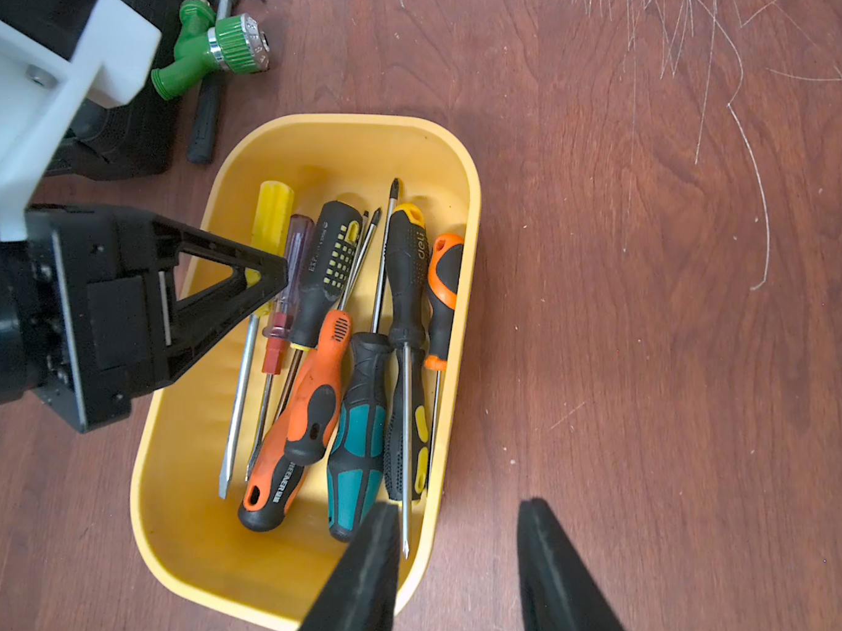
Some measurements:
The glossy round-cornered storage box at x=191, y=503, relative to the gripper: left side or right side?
left
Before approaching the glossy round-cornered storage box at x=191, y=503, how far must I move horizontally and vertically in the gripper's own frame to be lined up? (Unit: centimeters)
left: 15.7 / down: 12.1
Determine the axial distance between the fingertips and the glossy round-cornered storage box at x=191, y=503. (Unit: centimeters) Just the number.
9.9
